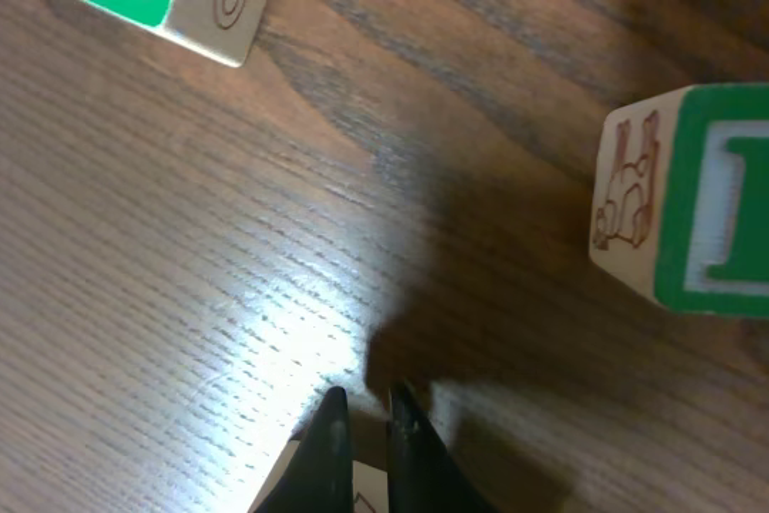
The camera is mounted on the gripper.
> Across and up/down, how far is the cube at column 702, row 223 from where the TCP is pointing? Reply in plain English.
Needs 4.7 centimetres right and 4.9 centimetres up to point at the cube at column 702, row 223.
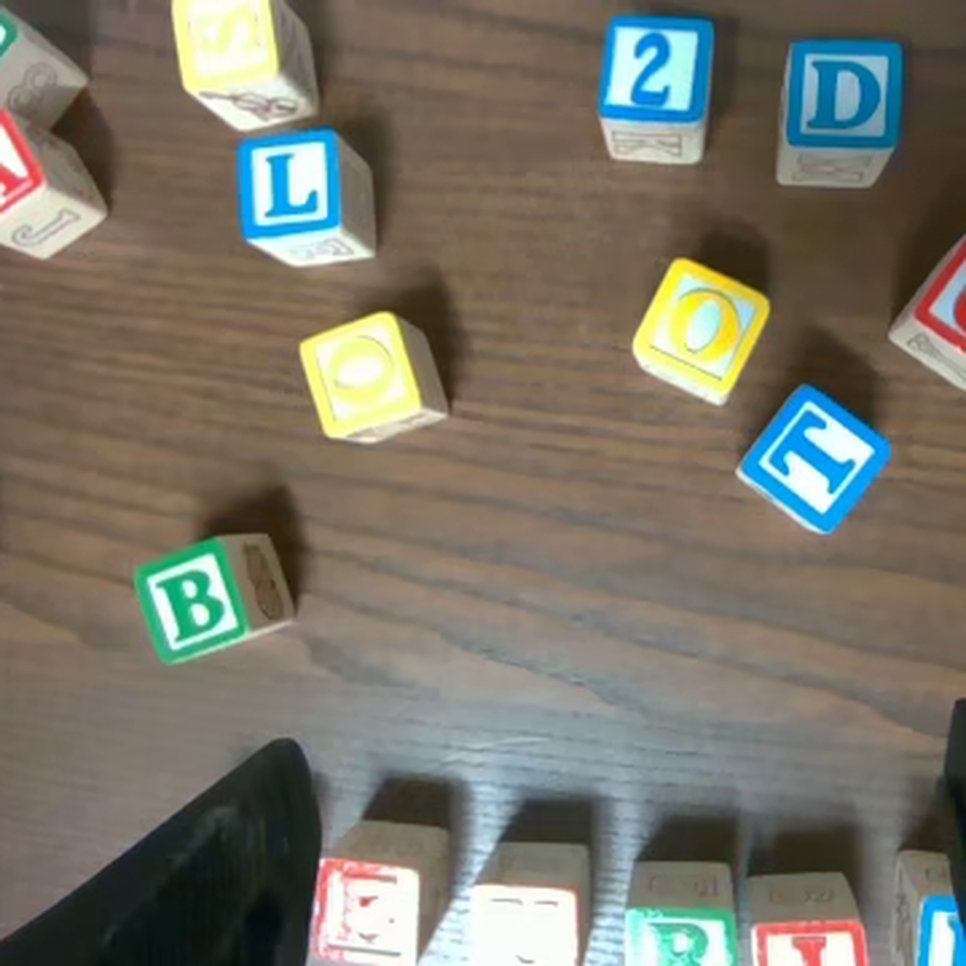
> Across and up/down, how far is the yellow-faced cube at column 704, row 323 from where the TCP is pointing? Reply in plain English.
Needs 2.7 centimetres right and 1.1 centimetres up to point at the yellow-faced cube at column 704, row 323.
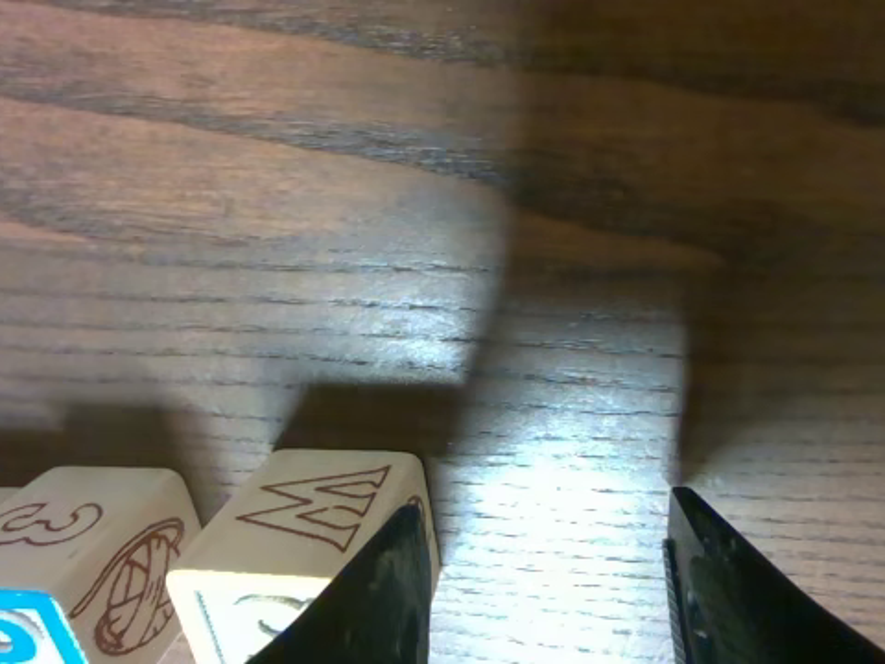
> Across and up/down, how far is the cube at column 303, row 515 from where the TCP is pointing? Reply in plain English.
Needs 3.6 centimetres left and 0.4 centimetres up to point at the cube at column 303, row 515.
